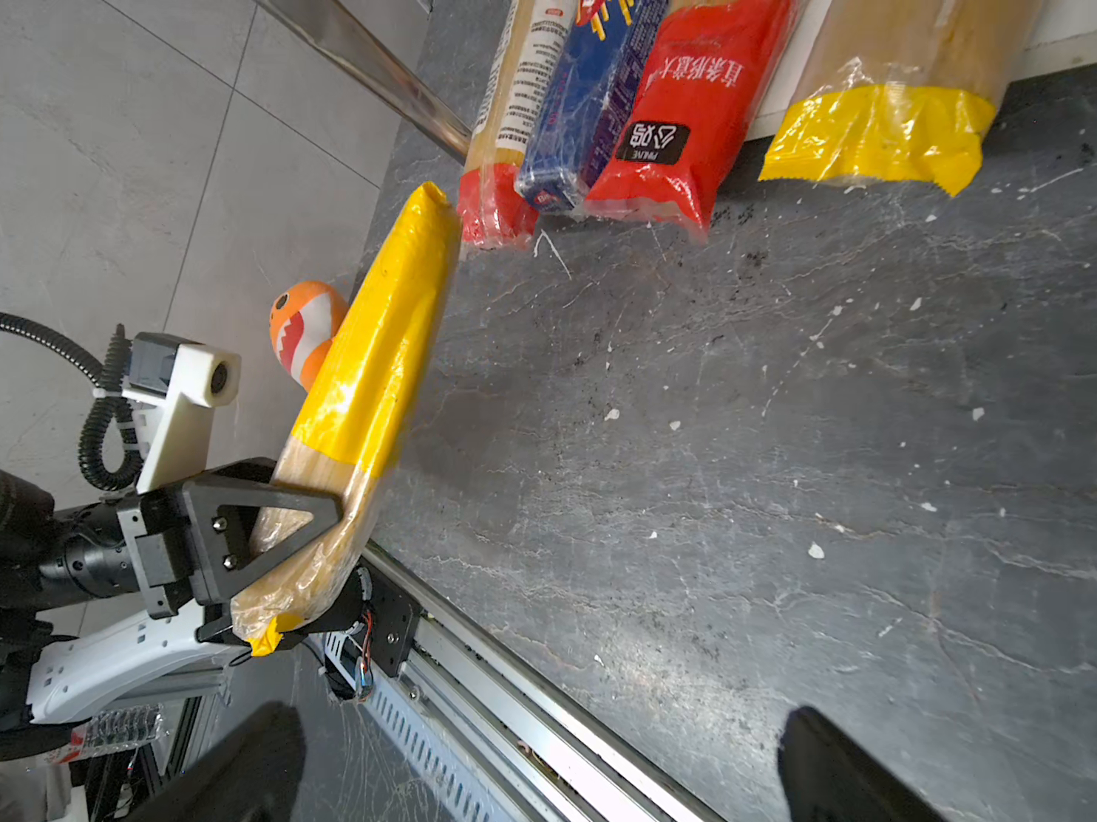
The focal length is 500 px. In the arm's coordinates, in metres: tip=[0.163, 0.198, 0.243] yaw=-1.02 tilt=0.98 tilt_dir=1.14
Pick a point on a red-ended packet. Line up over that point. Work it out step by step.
Red-ended packet: at (721, 41)
Going straight down, the gripper lands at: (812, 645)
Error right in the image: about 0.021 m, ignoring height (the point only appears left of the landing spot because of the viewpoint)
Error up in the image: about 0.276 m
Image right, in the arm's axes = (cos(yaw), sin(yaw)) = (cos(-1.02), sin(-1.02)) = (0.523, -0.852)
Image up, in the arm's axes = (-sin(yaw), cos(yaw)) = (0.852, 0.523)
Move = error right * image right + error up * image up = 0.021 * (0.523, -0.852) + 0.276 * (0.852, 0.523) = (0.246, 0.126) m
New position = tip + move = (0.163, 0.198) + (0.246, 0.126) = (0.409, 0.324) m
Length of the move = sqrt(0.246^2 + 0.126^2) = 0.276 m
Lined up before moving (within 0.02 m)? 0.276 >= 0.02, so no
